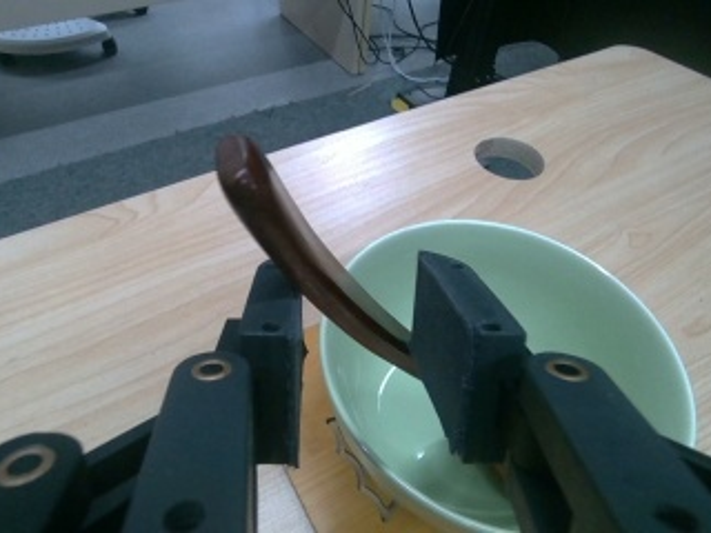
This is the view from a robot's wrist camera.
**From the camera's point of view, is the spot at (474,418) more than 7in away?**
no

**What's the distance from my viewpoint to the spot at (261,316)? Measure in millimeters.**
80

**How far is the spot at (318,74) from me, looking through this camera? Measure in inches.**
62.7

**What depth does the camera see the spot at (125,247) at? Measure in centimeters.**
27.0

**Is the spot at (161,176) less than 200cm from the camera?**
yes

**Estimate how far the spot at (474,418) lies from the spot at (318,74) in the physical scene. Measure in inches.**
65.2

